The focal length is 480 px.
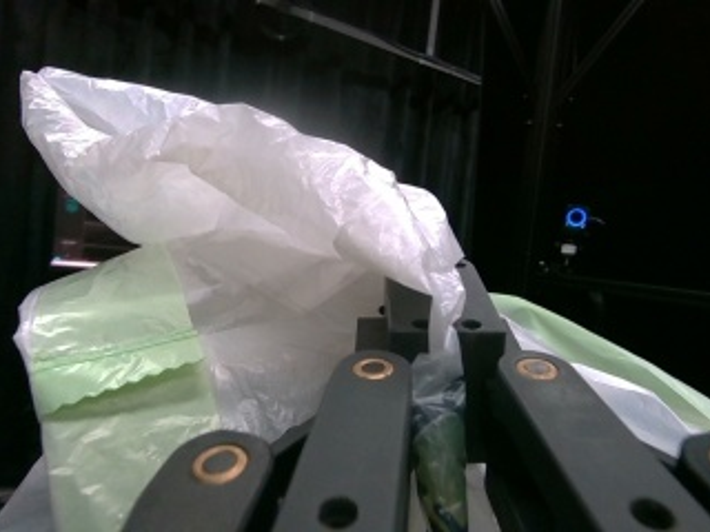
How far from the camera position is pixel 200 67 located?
1971mm

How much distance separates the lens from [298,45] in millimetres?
2138

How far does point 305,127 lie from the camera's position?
2.19 meters

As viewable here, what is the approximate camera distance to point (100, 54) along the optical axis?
181.4cm

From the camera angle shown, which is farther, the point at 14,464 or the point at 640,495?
the point at 14,464

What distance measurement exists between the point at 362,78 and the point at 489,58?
0.96 metres

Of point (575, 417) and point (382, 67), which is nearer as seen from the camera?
point (575, 417)

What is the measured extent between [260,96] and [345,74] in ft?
1.42

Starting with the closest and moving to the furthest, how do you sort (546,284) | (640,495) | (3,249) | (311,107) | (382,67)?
(640,495), (546,284), (3,249), (311,107), (382,67)

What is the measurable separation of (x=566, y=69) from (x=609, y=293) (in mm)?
714

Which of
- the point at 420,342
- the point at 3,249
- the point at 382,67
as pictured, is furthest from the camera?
the point at 382,67

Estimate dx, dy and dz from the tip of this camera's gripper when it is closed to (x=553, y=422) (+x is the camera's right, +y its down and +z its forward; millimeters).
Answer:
(10, 12, -52)

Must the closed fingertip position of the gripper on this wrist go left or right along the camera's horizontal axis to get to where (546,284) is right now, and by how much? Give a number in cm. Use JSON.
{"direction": "right", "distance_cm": 60.2}

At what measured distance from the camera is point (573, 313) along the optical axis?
1.47m

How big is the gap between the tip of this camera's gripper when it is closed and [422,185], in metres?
2.43

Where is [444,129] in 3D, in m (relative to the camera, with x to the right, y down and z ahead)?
(0.475, -0.720, 2.519)

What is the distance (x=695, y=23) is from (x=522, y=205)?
2.131 ft

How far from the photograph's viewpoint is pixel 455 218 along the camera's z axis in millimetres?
2599

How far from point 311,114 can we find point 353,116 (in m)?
0.22

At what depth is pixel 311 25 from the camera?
7.069 ft

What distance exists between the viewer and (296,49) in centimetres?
213.7

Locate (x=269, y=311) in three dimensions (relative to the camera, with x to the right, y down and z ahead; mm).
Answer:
(-25, 13, 141)

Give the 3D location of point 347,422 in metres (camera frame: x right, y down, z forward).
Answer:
(-0.001, 0.020, 0.062)

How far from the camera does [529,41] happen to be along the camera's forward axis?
150.1 centimetres

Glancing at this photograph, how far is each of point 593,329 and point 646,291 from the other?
0.764 ft

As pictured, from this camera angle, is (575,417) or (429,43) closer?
(575,417)

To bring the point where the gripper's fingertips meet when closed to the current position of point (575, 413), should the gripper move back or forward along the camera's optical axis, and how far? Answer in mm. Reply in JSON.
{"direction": "back", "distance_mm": 51}
